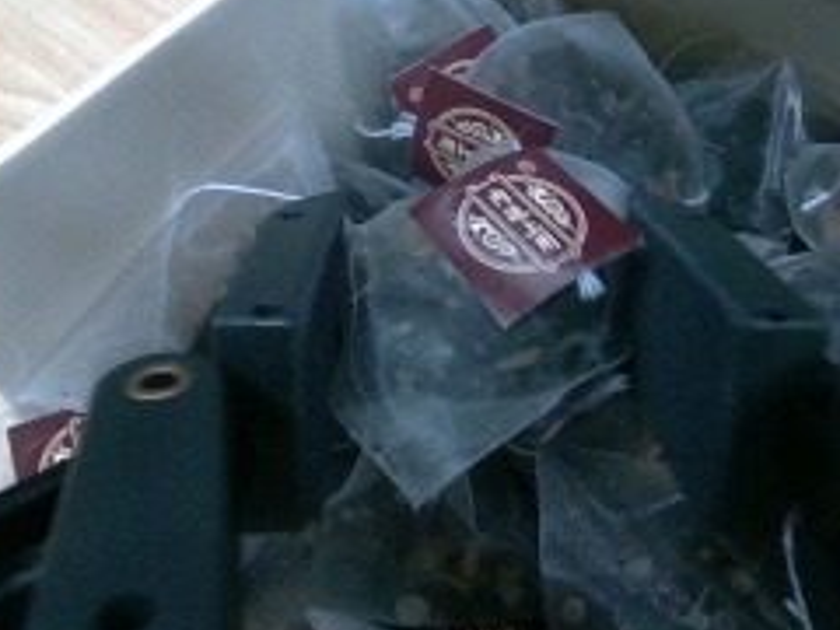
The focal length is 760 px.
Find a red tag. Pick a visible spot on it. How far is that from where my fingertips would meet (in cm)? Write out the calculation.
Where the fingertips would meet: at (468, 267), depth ~ 11.2 cm
Red tag: at (519, 225), depth ~ 8.0 cm
Ahead = object depth - fingertip depth = 8.0 - 11.2 = -3.2 cm
Right of the fingertips ~ 0.3 cm
Down from the fingertips ~ -0.6 cm
Total distance = sqrt(ahead**2 + right**2 + down**2) = sqrt((-3.2)**2 + 0.3**2 + (-0.6)**2) = 3.3 cm
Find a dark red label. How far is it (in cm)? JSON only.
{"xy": [453, 57], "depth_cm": 12.0}
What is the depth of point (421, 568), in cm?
10.1
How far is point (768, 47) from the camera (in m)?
0.134
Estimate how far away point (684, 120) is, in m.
0.118
